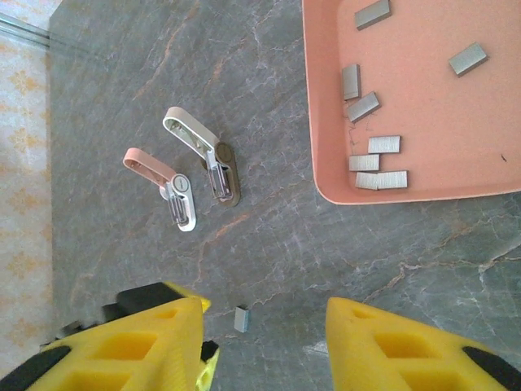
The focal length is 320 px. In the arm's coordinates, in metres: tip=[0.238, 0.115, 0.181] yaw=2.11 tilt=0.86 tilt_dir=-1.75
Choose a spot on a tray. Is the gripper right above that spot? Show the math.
Tray: at (423, 98)
Where the gripper would land: (421, 256)
Error right in the image ~ 0.006 m
Error up in the image ~ 0.111 m
Image right, in the arm's axes = (cos(yaw), sin(yaw)) = (cos(2.11), sin(2.11)) = (-0.513, 0.858)
Image up, in the arm's axes = (-sin(yaw), cos(yaw)) = (-0.858, -0.513)
Move = error right * image right + error up * image up = 0.006 * (-0.513, 0.858) + 0.111 * (-0.858, -0.513) = (-0.098, -0.052) m
Target = tip + move = (0.238, 0.115) + (-0.098, -0.052) = (0.140, 0.063) m
Length of the move = sqrt((-0.098)**2 + (-0.052)**2) = 0.111 m
Lined up (within 0.02 m)? 0.111 >= 0.02, so no
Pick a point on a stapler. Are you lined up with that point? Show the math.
Stapler: at (161, 186)
Where the gripper would land: (421, 256)
Error right in the image ~ -0.275 m
Error up in the image ~ 0.063 m
Image right, in the arm's axes = (cos(yaw), sin(yaw)) = (cos(2.11), sin(2.11)) = (-0.513, 0.858)
Image up, in the arm's axes = (-sin(yaw), cos(yaw)) = (-0.858, -0.513)
Move = error right * image right + error up * image up = -0.275 * (-0.513, 0.858) + 0.063 * (-0.858, -0.513) = (0.087, -0.268) m
Target = tip + move = (0.238, 0.115) + (0.087, -0.268) = (0.325, -0.153) m
Length of the move = sqrt(0.087**2 + (-0.268)**2) = 0.282 m
Lined up (within 0.02 m)? 0.282 >= 0.02, so no
